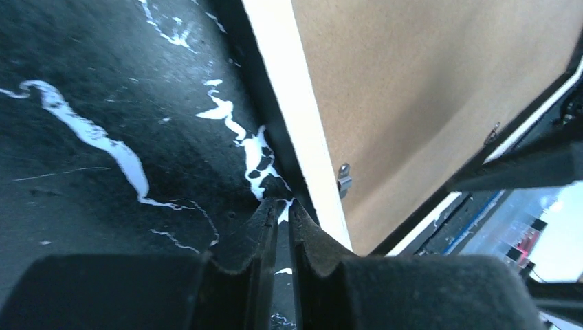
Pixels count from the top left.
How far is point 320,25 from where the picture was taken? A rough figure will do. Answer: Roughly 11 cm.
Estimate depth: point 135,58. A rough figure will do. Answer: About 9 cm from the camera.
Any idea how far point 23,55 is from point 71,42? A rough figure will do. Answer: Close to 1 cm.
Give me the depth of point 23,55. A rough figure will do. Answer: 7 cm, roughly.
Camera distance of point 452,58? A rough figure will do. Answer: Roughly 17 cm.
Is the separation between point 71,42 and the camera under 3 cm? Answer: no
